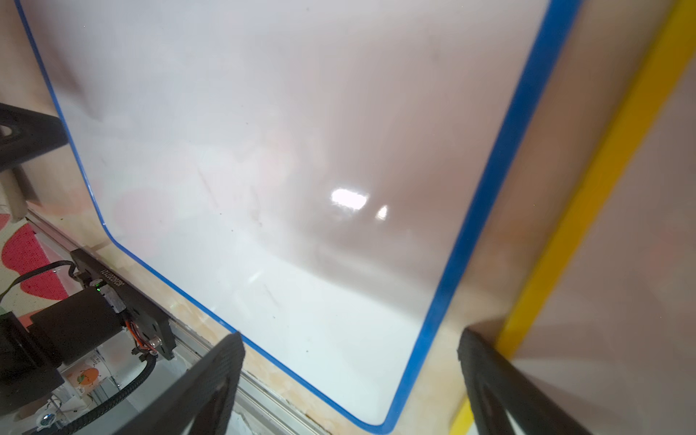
Report the depth value at point (x=454, y=154). In inches, please.
Answer:
2.9 inches
Report the depth value at point (x=278, y=46). In inches, please.
Answer:
3.4 inches
Report the depth value at point (x=390, y=179). In inches, please.
Answer:
3.4 inches
Report the depth value at point (x=629, y=205). In inches, please.
Answer:
2.4 inches
Report the depth value at point (x=505, y=353). In inches, please.
Answer:
3.6 inches
Report the depth value at point (x=515, y=136). In inches, please.
Answer:
2.6 inches
Estimate the camera's range to point (x=361, y=191). In inches, please.
Answer:
3.7 inches
